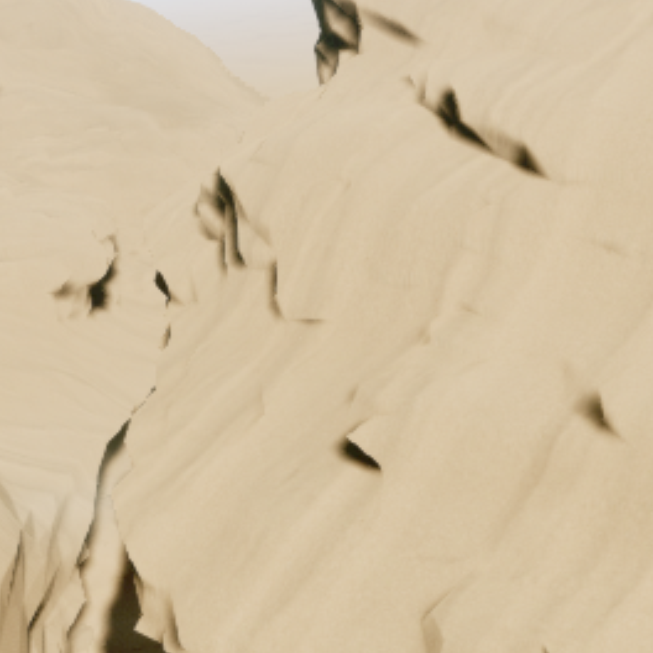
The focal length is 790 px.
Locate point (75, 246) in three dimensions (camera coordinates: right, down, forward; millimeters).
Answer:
(-8757, -2825, 28089)

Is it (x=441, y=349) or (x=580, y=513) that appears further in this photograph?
(x=441, y=349)

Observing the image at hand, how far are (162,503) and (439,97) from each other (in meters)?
5.47

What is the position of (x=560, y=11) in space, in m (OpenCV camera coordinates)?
(2.71, -3.65, 9.07)

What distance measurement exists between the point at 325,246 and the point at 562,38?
11.5ft

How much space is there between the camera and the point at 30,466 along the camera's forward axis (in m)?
21.4

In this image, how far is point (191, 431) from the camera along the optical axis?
8.02 meters

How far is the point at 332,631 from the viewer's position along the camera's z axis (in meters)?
5.55

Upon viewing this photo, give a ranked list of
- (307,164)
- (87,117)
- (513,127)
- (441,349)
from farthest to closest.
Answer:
(87,117) → (307,164) → (513,127) → (441,349)

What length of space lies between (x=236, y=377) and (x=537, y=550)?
399 centimetres

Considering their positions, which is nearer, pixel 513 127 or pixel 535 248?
pixel 535 248

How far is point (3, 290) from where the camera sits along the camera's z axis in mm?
25970

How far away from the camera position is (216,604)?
6125mm

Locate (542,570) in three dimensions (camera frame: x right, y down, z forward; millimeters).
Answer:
(1486, 1664, 5356)

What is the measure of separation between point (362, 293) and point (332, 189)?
4.62 feet

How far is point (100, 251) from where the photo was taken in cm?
2878

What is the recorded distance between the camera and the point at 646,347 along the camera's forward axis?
622 centimetres

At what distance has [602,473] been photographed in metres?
5.56

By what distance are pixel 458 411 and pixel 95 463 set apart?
19769 mm

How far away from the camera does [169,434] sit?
8153 millimetres

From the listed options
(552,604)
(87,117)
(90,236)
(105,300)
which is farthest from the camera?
(87,117)

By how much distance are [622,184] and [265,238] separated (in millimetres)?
4056

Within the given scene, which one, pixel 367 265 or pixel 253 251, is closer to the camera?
pixel 367 265
